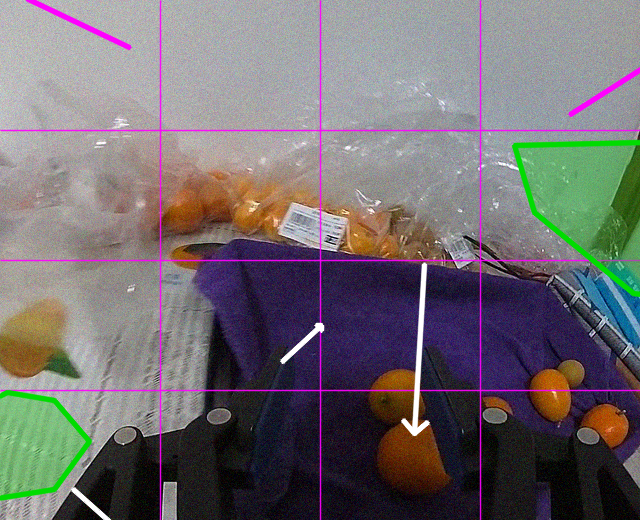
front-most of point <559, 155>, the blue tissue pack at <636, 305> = The blue tissue pack at <636, 305>
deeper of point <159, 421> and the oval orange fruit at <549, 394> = The oval orange fruit at <549, 394>
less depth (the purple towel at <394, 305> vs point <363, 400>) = Point <363, 400>
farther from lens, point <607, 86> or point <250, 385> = Point <607, 86>
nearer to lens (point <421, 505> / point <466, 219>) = Point <421, 505>
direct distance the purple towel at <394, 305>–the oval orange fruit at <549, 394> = 14.4 cm
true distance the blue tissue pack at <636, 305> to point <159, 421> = 50.0 cm
